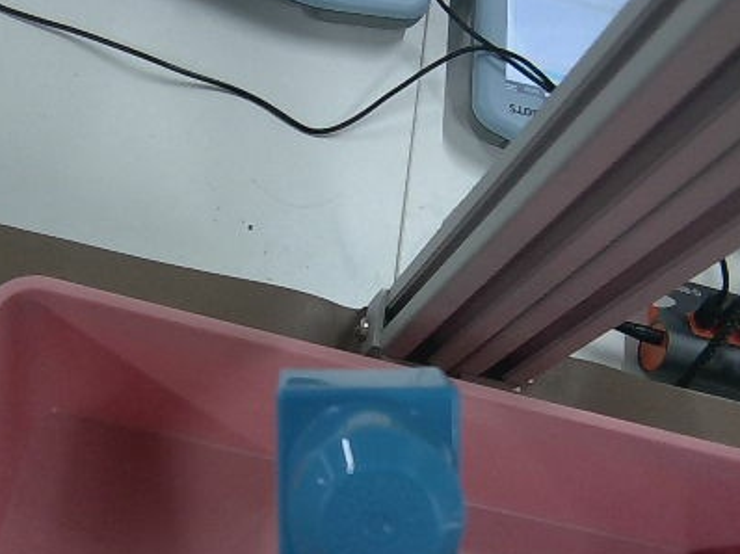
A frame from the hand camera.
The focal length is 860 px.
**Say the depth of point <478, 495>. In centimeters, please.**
34.4

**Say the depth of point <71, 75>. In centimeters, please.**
50.5

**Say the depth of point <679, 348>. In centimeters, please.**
51.2

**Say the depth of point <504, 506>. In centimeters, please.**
35.1

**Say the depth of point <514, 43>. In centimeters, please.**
57.7

